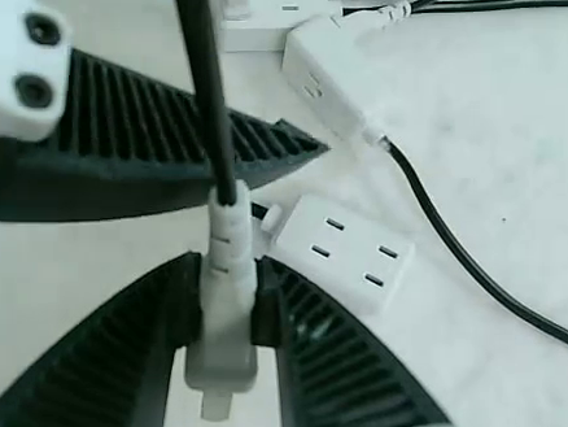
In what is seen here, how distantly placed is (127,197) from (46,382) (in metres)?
0.031

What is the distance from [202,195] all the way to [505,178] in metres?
0.185

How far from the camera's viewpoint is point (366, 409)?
8.9 centimetres

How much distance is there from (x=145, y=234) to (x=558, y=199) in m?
0.171

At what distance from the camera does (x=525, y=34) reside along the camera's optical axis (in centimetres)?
27.7

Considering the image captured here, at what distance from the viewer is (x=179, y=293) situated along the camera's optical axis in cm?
11.6

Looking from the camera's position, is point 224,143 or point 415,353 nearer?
point 224,143

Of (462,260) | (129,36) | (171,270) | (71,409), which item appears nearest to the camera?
(71,409)

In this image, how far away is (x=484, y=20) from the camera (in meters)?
0.278

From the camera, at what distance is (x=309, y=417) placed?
0.088 m

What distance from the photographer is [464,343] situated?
22.6 cm

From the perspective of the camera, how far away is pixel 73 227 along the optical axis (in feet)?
0.736

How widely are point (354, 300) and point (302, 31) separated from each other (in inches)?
4.25

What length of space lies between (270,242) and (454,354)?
81 mm

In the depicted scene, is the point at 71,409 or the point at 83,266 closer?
the point at 71,409

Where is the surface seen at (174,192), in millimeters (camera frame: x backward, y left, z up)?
(-95, 18, 3)

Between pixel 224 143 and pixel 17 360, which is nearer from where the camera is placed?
pixel 224 143

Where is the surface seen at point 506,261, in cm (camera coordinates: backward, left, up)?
(-23.9, -8.9, -1.9)

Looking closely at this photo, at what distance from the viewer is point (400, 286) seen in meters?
0.230

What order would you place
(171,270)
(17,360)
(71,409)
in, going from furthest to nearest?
(17,360)
(171,270)
(71,409)

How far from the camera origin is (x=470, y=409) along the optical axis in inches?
8.59

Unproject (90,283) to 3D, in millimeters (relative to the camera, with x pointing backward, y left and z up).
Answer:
(-218, 73, -26)

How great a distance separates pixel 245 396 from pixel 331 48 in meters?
0.135
